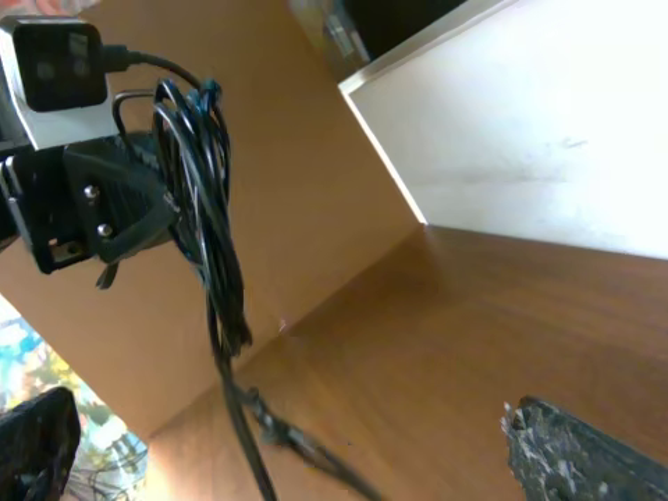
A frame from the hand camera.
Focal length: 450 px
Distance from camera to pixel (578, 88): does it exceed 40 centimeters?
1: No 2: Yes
2
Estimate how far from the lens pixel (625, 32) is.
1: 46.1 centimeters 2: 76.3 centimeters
1
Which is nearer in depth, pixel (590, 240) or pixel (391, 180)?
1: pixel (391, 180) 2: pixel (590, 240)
2
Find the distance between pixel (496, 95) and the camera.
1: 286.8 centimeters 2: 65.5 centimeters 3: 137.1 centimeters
2
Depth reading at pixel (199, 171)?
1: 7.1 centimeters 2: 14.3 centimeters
2
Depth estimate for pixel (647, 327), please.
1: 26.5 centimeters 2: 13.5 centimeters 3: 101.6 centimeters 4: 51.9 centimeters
4
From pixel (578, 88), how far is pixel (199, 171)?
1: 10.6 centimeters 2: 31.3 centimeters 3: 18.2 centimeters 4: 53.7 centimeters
4
